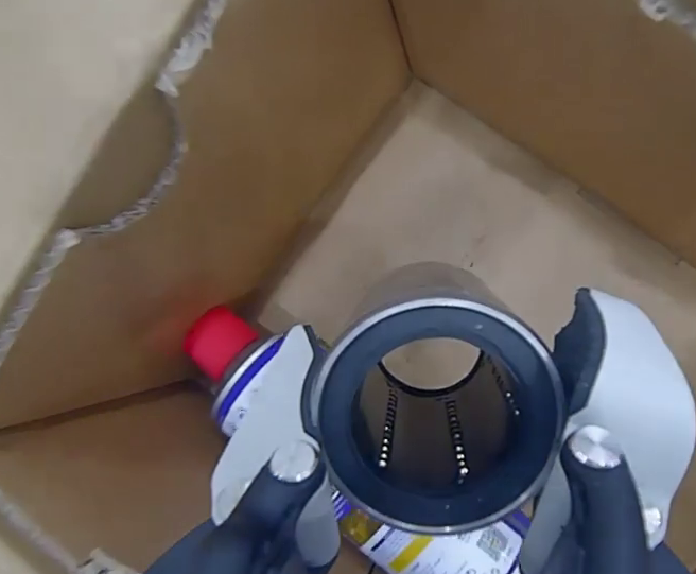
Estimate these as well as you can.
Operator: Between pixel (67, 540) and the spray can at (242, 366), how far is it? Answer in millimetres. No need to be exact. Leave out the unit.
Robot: 96
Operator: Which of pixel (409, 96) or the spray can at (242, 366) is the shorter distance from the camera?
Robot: spray can at (242, 366)
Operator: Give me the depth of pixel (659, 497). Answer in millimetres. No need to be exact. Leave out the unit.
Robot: 76
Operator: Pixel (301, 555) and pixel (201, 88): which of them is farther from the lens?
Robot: pixel (201, 88)
